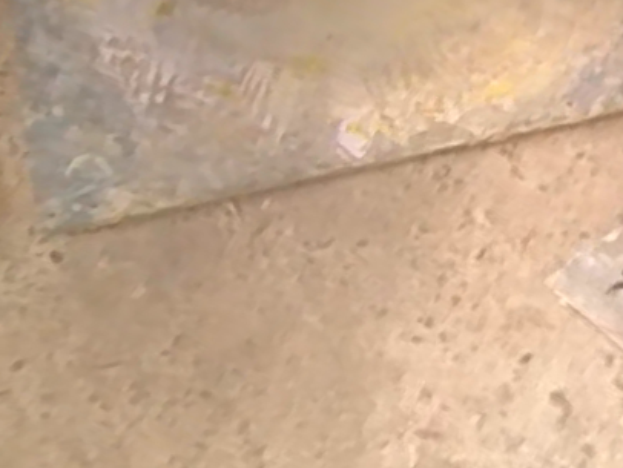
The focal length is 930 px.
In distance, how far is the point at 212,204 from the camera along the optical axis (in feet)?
1.753

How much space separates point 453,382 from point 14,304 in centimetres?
24.6

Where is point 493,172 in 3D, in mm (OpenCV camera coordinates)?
(106, -36, 536)

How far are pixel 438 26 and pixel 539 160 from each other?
0.324 ft

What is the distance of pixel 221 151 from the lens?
52.7 cm

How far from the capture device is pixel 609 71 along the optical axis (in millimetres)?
524

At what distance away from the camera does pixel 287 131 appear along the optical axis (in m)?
0.528

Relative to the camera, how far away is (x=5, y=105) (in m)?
0.550

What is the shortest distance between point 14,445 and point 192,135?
19.0cm

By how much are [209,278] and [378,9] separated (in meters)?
0.184

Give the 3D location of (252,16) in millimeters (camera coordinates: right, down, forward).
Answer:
(-35, -129, 545)

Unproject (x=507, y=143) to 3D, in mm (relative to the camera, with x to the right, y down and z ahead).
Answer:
(115, -53, 537)

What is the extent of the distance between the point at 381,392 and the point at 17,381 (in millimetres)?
198

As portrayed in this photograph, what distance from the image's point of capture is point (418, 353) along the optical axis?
1.710 feet

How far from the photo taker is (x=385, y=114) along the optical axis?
0.525m

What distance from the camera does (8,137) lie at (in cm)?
54.8

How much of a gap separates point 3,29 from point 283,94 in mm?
170

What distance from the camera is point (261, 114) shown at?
0.531 meters
